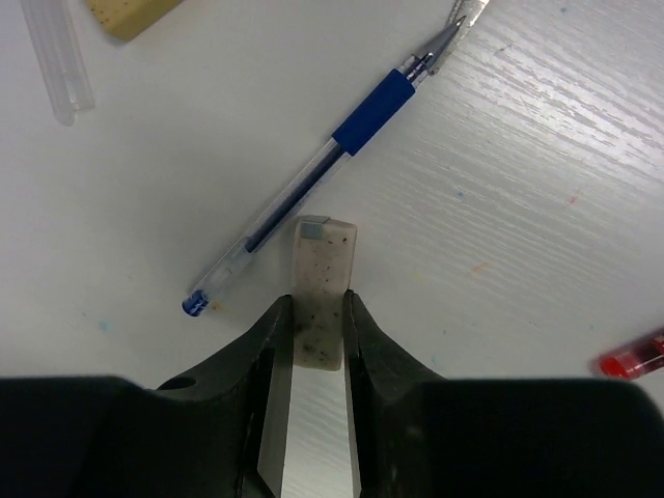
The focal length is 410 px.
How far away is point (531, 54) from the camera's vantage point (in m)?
0.130

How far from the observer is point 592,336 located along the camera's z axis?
15.0 centimetres

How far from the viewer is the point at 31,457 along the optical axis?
31 millimetres

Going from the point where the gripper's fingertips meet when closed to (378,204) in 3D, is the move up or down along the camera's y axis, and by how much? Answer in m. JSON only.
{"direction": "up", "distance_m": 0.036}

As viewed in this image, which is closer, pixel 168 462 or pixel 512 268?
pixel 168 462

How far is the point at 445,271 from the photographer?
0.488 ft

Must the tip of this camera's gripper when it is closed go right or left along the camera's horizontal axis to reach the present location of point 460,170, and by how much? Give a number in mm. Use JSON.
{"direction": "right", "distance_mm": 49}

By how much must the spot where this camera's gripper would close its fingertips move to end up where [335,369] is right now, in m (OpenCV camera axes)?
(0.006, 0.024, 0.003)

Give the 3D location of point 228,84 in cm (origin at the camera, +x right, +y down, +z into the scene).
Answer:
(-3.6, -5.7, 13.9)

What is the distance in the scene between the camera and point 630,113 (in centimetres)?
13.2

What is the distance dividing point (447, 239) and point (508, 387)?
0.383ft

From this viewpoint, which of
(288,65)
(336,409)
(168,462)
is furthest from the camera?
(336,409)

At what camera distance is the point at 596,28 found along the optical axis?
12.7cm

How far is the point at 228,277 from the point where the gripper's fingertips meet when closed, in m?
0.036

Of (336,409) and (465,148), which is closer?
(465,148)

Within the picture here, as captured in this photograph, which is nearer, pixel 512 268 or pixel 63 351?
pixel 512 268

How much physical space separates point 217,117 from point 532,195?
4.42 inches

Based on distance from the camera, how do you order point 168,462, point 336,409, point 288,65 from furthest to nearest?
point 336,409 > point 288,65 > point 168,462

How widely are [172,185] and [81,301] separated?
2.46 inches

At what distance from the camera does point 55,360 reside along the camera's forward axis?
17.0 cm

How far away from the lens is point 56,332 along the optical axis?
0.166 metres

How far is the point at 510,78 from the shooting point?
0.435 ft

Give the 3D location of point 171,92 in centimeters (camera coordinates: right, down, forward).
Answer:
(-5.6, -5.5, 14.1)

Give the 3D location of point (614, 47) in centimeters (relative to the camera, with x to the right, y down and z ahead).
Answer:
(8.9, -6.5, 12.8)

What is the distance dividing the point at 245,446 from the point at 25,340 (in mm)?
153

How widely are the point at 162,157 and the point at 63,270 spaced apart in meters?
0.062
